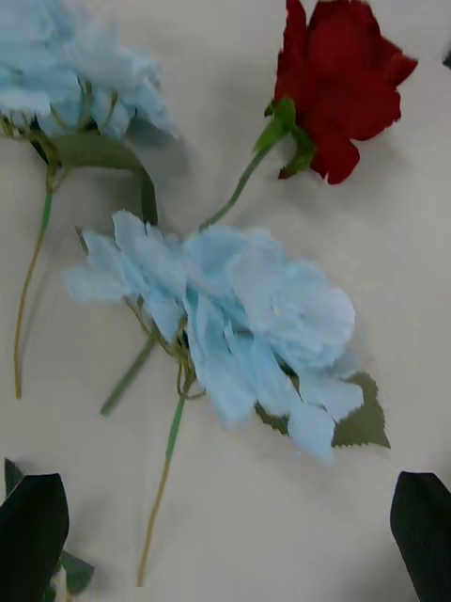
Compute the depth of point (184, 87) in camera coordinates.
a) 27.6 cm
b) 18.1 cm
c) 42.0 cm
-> a
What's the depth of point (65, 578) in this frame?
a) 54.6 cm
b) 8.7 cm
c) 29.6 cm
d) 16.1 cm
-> c
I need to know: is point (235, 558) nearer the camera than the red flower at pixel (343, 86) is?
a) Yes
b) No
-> b
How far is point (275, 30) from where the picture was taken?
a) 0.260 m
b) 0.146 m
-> a
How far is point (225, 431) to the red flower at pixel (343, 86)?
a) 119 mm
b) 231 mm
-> b
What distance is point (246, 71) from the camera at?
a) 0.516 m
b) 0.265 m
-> b
